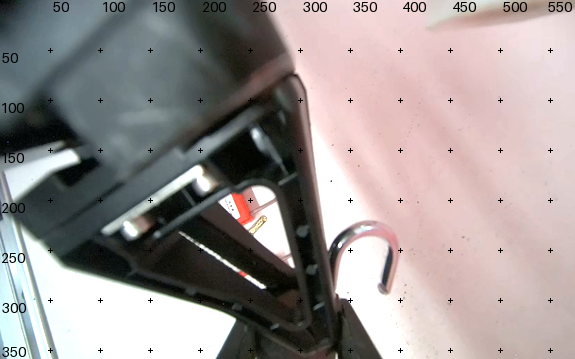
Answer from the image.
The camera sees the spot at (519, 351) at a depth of 21.3 cm.
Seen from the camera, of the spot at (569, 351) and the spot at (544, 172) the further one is the spot at (544, 172).
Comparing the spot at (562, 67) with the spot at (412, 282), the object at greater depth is the spot at (562, 67).
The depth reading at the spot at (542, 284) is 22.3 cm.
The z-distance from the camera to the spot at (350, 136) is 26.4 cm.
